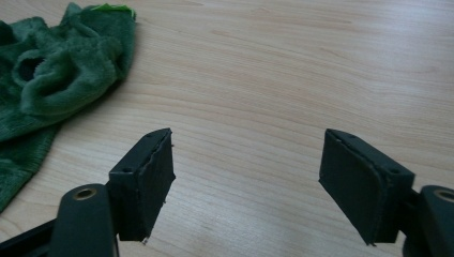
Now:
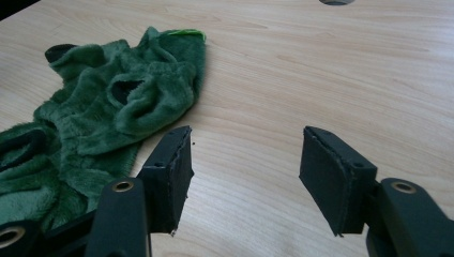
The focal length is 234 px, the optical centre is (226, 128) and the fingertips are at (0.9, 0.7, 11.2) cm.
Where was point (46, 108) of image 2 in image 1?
out of view
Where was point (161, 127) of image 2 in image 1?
[80, 107]
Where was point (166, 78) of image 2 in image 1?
[85, 54]
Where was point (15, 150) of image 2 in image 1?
out of view
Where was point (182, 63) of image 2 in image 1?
[104, 38]
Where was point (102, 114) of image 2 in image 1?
[6, 96]
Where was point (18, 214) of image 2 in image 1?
out of view
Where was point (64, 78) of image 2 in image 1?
out of view
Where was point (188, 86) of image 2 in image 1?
[108, 59]
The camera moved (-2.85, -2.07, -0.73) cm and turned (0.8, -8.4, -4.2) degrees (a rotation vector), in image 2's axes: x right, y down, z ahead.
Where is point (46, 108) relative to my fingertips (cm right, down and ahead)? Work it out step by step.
Match in image 1: out of view, so can't triangulate
Depth by eye ≈ 21.8 cm
Right of the camera ≈ -17.0 cm
Down from the camera ≈ -1.8 cm
From the fingertips = (right, down, depth) - fingertips = (-17.0, -1.8, 21.8) - (0.9, 0.7, 11.2) = (-17.9, -2.5, 10.6) cm
Would the fingertips close on that exact spot? no
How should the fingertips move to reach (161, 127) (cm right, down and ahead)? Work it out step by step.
Match in image 1: (80, 107)
Lens distortion: small
With the camera's turn undone = (80, 107) rotated by (-0.8, 8.4, 4.2) degrees = (126, 103)
Parallax in x = 126 - 161 = -35 px
Pixels from centre = 126 - 226 = -100 px
Depth = (focal length · move right - pixels from centre · move ahead) / parallax = (234 · (-2.85) - (-100) · (-0.73)) / (-35) = (-666.9 - 73) / (-35) = -739.9 / (-35) = 21.1 cm
Right of the camera = (x - centre x) · depth / focal length = (161 - 226) · 21.1 / 234 = -5.9 cm
Down from the camera = (y - centre y) · depth / focal length = (127 - 128) · 21.1 / 234 = -0.1 cm
From the fingertips = (right, down, depth) - fingertips = (-5.9, -0.1, 21.1) - (0.9, 0.7, 11.2) = (-6.8, -0.8, 9.9) cm
Would the fingertips close on that exact spot? no
